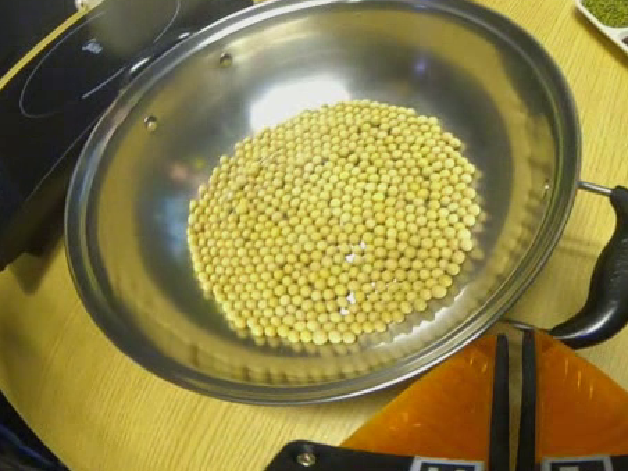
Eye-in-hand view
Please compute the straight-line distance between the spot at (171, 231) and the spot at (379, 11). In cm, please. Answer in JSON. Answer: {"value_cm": 19.9}
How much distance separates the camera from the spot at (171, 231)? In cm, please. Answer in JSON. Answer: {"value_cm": 26.9}
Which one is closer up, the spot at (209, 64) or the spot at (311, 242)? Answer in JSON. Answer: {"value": "spot at (311, 242)"}
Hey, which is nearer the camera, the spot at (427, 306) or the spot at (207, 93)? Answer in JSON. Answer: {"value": "spot at (427, 306)"}
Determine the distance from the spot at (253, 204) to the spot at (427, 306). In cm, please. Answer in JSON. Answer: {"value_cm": 12.3}
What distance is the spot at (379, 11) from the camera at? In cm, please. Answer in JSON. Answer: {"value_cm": 24.2}
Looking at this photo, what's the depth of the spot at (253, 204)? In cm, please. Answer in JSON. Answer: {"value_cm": 26.7}
